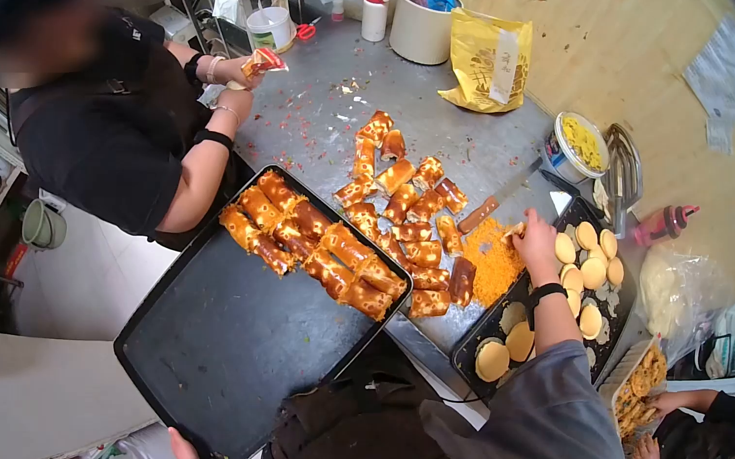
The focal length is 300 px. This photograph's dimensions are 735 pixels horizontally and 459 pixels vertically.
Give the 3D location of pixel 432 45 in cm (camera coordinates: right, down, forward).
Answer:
(20.1, -53.3, 74.2)

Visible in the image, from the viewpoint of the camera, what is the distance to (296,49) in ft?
2.563

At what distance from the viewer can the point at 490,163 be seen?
0.708 m

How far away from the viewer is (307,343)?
535 mm

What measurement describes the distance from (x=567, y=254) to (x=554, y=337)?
333 mm

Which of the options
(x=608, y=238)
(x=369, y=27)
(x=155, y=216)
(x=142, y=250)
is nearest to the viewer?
(x=155, y=216)

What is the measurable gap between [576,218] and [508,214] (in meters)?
0.236

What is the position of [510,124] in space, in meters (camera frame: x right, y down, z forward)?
(0.419, -0.301, 0.762)

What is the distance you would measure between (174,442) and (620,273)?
3.893 ft

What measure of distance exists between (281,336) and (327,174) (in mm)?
360

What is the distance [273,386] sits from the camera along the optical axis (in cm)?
50.5

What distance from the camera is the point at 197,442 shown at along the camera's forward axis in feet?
1.427

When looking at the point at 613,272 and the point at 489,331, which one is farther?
the point at 613,272

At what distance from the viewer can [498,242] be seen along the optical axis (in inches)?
25.25

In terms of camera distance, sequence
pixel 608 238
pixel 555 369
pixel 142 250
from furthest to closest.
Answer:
pixel 142 250
pixel 608 238
pixel 555 369

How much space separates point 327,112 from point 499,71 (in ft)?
1.451

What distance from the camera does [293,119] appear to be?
69.6 cm

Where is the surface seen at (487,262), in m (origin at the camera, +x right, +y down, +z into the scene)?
(0.265, 0.071, 0.619)

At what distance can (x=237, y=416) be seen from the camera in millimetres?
473

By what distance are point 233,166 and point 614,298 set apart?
108.0 centimetres

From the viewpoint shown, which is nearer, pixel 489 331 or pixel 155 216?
pixel 155 216

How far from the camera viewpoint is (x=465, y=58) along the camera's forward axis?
24.46 inches

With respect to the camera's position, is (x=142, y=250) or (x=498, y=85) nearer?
(x=498, y=85)
